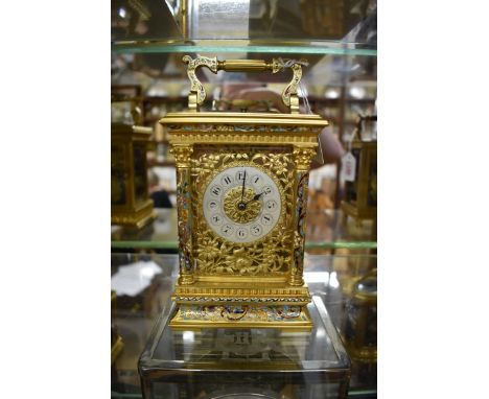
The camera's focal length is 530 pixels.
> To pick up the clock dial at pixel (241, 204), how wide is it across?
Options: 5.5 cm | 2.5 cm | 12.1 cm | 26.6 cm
5.5 cm
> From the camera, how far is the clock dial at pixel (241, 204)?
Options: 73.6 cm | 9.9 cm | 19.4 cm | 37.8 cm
37.8 cm
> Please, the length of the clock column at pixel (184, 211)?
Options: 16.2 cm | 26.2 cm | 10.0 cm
10.0 cm
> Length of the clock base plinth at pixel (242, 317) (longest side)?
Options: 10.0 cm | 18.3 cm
10.0 cm
